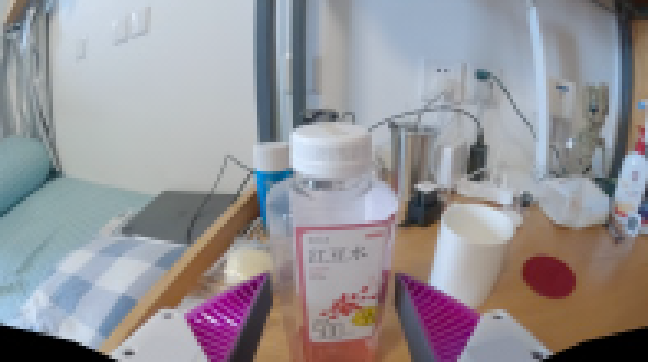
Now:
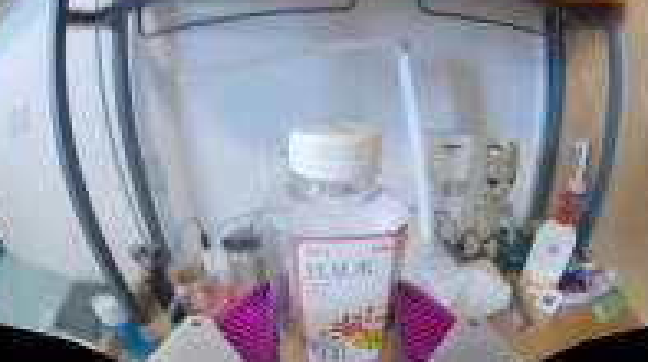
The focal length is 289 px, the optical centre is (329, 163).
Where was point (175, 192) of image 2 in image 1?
[329, 93]
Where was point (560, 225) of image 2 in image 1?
[639, 155]
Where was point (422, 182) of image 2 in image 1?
[544, 107]
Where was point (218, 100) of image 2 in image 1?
[387, 17]
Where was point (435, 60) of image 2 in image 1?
[548, 22]
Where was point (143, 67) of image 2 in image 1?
out of view
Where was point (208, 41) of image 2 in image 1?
out of view
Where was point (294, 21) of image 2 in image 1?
out of view
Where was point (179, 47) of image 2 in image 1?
out of view
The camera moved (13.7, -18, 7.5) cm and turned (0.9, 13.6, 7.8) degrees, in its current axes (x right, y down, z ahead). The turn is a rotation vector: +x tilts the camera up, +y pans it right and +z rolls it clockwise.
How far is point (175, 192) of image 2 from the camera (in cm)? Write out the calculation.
Same point in image 1: (329, 93)
Lens distortion: too large to triangulate
Estimated depth: about 49.3 cm
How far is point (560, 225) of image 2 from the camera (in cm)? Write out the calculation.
Same point in image 1: (639, 155)
Lens distortion: too large to triangulate
Estimated depth: about 32.1 cm
